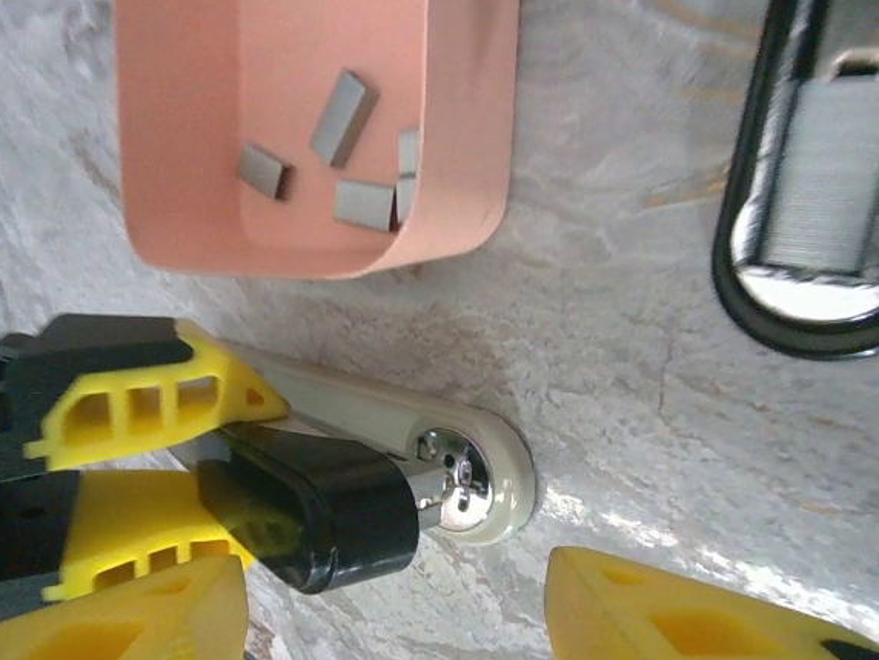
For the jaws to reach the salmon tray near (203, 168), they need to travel 6.7 cm left, 4.0 cm up and 15.2 cm forward.
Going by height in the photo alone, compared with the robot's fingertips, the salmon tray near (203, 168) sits higher.
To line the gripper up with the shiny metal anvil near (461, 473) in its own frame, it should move 1.8 cm right and 2.4 cm down.
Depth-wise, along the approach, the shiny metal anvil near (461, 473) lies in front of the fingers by 6.0 cm.
